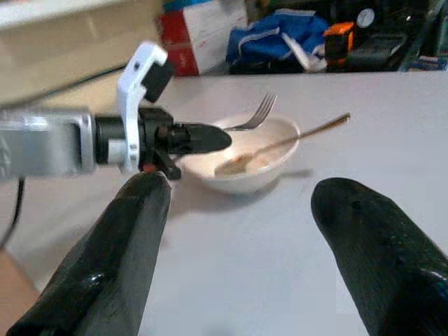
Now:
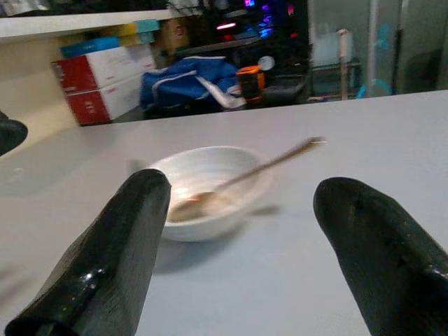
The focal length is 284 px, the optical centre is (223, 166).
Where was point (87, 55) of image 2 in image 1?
[183, 10]
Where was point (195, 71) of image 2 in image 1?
[279, 30]
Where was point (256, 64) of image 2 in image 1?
[355, 19]
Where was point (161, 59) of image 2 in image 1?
[254, 11]
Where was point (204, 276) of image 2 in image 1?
[231, 221]
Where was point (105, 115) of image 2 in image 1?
[194, 68]
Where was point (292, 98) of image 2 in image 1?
[381, 63]
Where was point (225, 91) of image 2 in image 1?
[310, 51]
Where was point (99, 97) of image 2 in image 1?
[191, 51]
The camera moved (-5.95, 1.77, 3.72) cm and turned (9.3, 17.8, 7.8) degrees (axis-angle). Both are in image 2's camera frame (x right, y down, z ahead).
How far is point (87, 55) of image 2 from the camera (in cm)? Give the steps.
In image 1: (183, 10)
Lens distortion: small
Without the rotation = (183, 10) rotated by (-9.3, -17.8, -7.8) degrees = (73, 66)
Parallax in x = 73 - 87 = -14 px
Pixels from centre = 73 - 223 = -150 px
Depth = (focal length · move right - pixels from centre · move ahead) / parallax = (284 · (-5.95) - (-150) · 3.72) / (-14) = (-1689.8 - (-558)) / (-14) = -1131.8 / (-14) = 80.8 cm
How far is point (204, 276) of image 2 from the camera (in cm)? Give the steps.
In image 1: (231, 221)
Lens distortion: small
Without the rotation = (231, 221) rotated by (-9.3, -17.8, -7.8) degrees = (150, 279)
Parallax in x = 150 - 204 = -54 px
Pixels from centre = 150 - 223 = -73 px
Depth = (focal length · move right - pixels from centre · move ahead) / parallax = (284 · (-5.95) - (-73) · 3.72) / (-54) = (-1689.8 - (-271.56)) / (-54) = -1418.24 / (-54) = 26.3 cm
